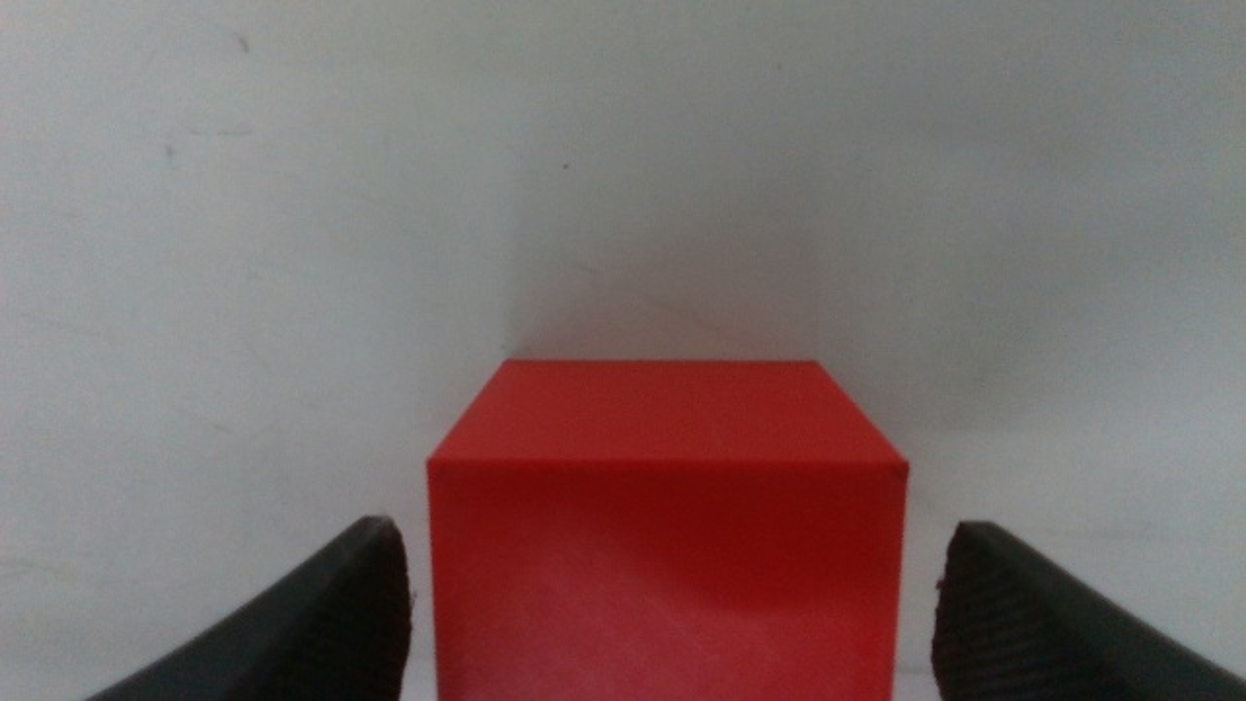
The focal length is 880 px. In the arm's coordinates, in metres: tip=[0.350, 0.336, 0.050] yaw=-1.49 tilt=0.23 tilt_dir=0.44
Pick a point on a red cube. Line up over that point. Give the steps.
Red cube: pixel (668, 536)
Spot straight below the gripper: (672, 583)
Gap right in the image ≈ 0.000 m
Gap up in the image ≈ 0.014 m
Image right, in the arm's axes = (cos(yaw), sin(yaw)) = (cos(-1.49), sin(-1.49)) = (0.081, -0.997)
Image up, in the arm's axes = (-sin(yaw), cos(yaw)) = (0.997, 0.081)
Move = gap right · image right + gap up · image up = 0.000 · (0.081, -0.997) + 0.014 · (0.997, 0.081) = (0.014, 0.001) m
Target = tip + move = (0.350, 0.336) + (0.014, 0.001) = (0.364, 0.337) m
Length of the move = √(0.014² + 0.001²) = 0.014 m
Lined up before the move (within 0.02 m)? 0.014 < 0.02, so yes
